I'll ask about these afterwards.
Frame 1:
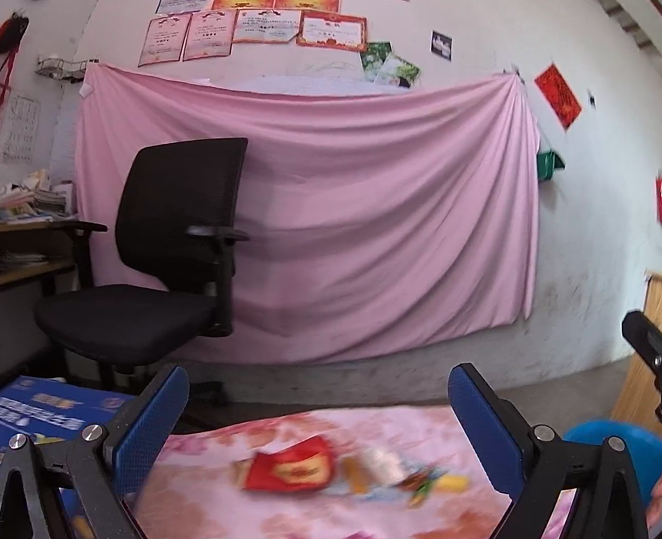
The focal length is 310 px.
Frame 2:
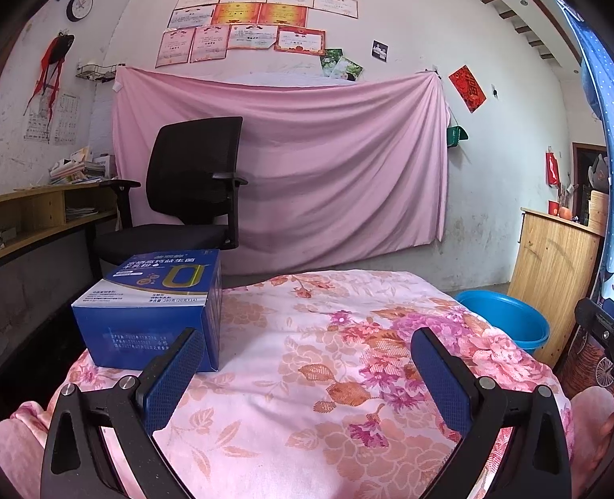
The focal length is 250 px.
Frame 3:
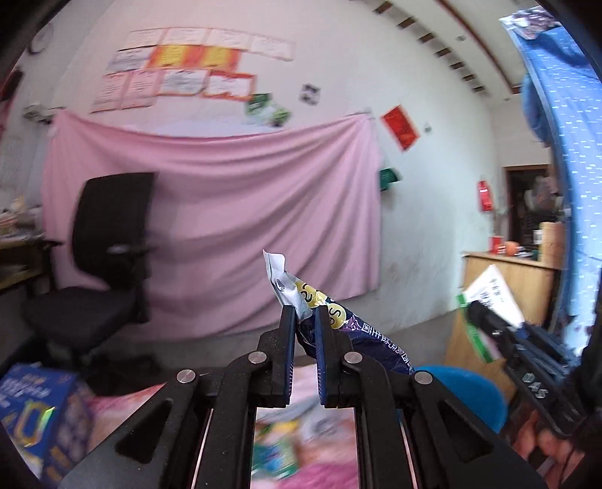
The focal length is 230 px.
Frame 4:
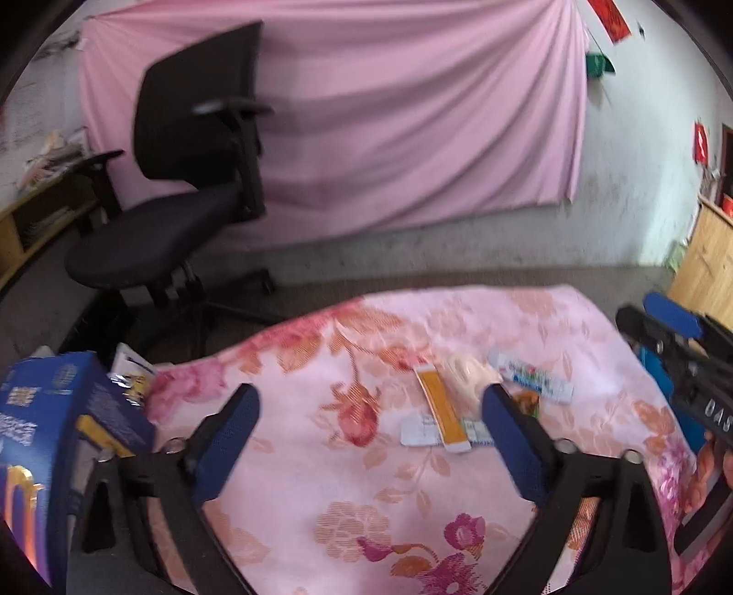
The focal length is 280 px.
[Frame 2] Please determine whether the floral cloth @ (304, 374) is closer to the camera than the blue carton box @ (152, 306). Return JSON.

{"answer": false}

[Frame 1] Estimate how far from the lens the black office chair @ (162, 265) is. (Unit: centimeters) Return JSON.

{"answer_cm": 86.0}

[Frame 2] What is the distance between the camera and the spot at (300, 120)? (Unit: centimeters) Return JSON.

{"answer_cm": 107.5}

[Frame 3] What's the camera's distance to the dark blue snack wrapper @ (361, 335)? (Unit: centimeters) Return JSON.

{"answer_cm": 12.5}

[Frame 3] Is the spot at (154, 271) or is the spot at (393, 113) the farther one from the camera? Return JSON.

{"answer": "spot at (393, 113)"}

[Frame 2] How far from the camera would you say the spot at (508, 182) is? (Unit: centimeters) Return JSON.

{"answer_cm": 153.1}

